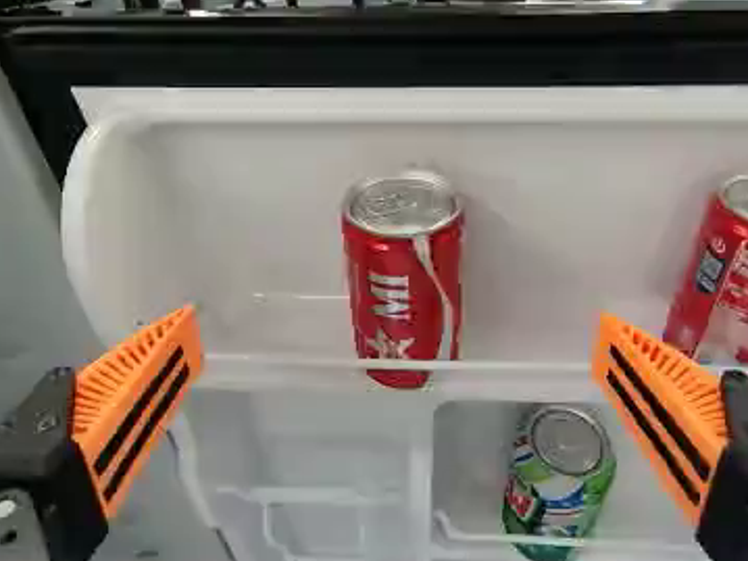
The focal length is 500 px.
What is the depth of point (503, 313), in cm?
29.2
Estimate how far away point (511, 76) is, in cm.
22.3
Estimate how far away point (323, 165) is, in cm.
25.6
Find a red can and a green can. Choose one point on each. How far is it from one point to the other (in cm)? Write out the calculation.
Red can: at (405, 217), depth ≈ 21.8 cm
Green can: at (561, 468), depth ≈ 31.3 cm
Offset across the image ≈ 18.6 cm
Depth offset = 31.3 - 21.8 = 9.5 cm
Total distance = sqrt(offset across the image^2 + depth offset^2) = sqrt(18.6^2 + 9.5^2) = 20.9 cm
